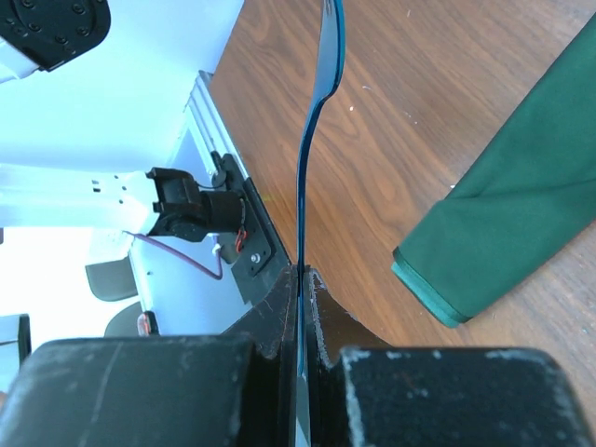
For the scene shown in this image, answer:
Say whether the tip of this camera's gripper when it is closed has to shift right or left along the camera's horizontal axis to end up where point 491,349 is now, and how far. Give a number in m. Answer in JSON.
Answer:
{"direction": "right", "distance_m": 0.018}

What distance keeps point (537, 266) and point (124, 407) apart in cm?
29.1

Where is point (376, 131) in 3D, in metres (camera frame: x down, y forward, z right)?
(-0.100, 0.376, 0.073)

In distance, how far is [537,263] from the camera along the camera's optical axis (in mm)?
255

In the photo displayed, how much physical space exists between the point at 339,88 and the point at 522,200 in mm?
241

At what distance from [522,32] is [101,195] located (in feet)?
1.39

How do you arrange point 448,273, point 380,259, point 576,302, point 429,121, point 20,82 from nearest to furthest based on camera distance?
point 576,302 → point 448,273 → point 429,121 → point 380,259 → point 20,82

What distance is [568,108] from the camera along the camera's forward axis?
23.5 cm

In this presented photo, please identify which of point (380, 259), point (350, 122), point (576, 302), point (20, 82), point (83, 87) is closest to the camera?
point (576, 302)

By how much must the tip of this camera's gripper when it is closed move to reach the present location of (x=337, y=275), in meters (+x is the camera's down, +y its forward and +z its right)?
(0.035, 0.274, 0.038)

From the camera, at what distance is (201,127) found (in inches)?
26.52

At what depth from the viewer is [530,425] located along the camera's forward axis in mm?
29

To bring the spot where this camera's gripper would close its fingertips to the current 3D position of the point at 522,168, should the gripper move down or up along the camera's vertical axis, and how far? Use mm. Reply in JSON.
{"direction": "up", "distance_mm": 62}

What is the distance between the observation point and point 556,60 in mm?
242

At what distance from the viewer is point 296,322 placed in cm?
9.0

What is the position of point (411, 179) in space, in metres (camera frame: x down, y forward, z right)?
(-0.047, 0.347, 0.100)

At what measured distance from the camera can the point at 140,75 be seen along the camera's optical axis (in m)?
0.63

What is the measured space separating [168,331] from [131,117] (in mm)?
466

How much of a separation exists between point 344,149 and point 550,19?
0.694 feet

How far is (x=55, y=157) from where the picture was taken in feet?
2.24

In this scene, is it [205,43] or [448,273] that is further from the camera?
[205,43]

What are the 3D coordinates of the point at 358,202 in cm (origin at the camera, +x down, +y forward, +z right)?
(-2.9, 39.7, 5.8)

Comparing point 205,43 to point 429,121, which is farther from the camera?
point 205,43

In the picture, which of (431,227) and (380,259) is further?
(380,259)

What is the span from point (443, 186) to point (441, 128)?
0.05 m

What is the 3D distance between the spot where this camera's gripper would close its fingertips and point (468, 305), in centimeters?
19.4

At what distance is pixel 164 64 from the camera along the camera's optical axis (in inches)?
24.81
